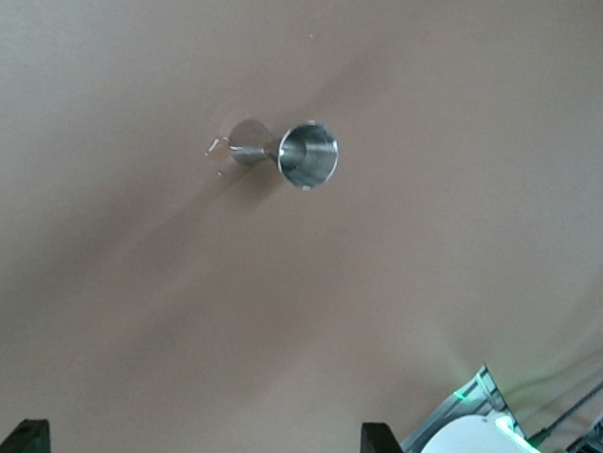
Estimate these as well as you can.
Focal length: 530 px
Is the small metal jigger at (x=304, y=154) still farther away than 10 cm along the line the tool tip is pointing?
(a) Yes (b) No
(a)

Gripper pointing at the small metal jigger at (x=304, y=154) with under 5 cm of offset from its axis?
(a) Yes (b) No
(b)

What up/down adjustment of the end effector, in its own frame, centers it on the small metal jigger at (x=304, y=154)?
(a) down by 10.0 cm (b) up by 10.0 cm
(b)

